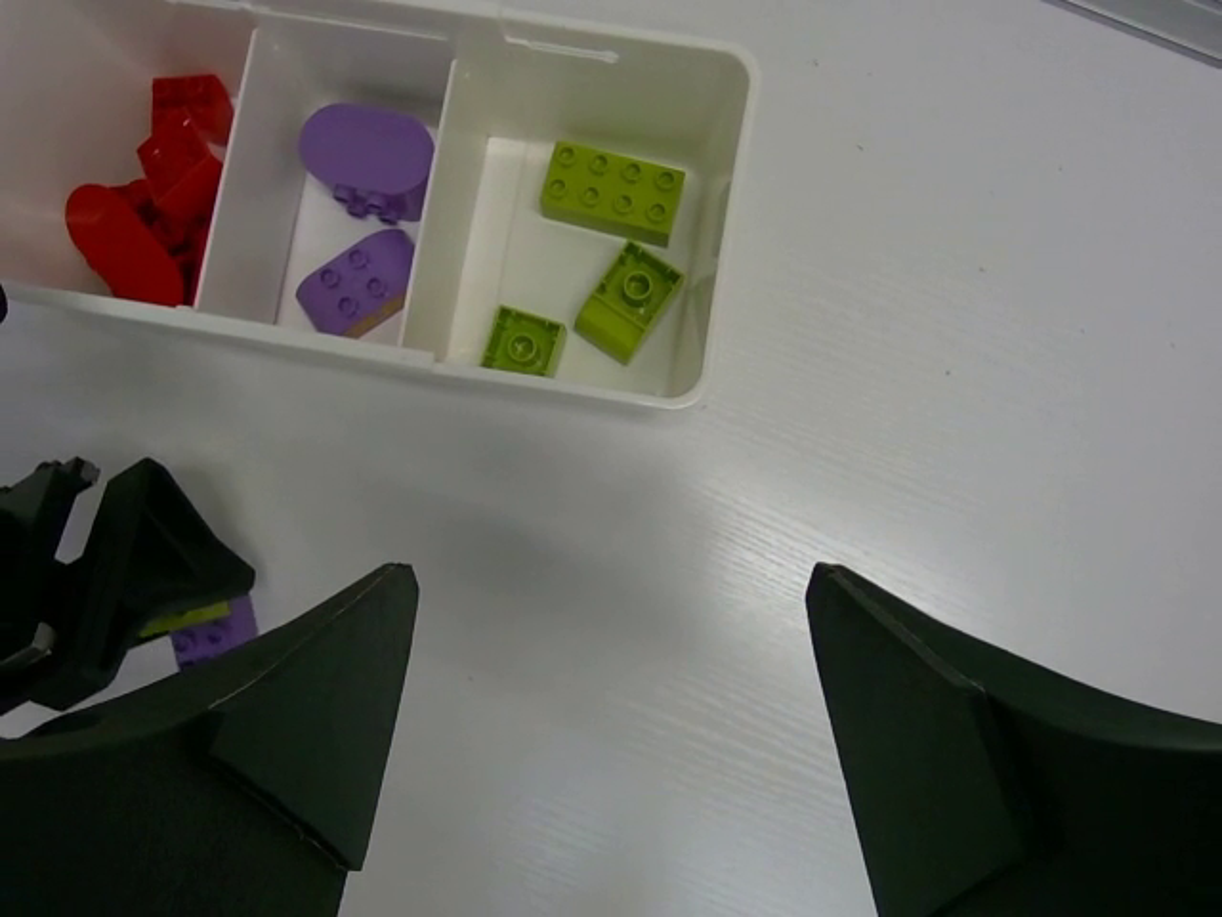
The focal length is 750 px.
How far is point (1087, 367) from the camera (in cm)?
36.3
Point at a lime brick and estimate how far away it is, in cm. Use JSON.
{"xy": [596, 190], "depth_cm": 35.0}
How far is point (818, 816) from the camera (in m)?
0.354
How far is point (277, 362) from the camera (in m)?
0.373
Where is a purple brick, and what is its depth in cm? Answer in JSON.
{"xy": [371, 153], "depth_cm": 33.9}
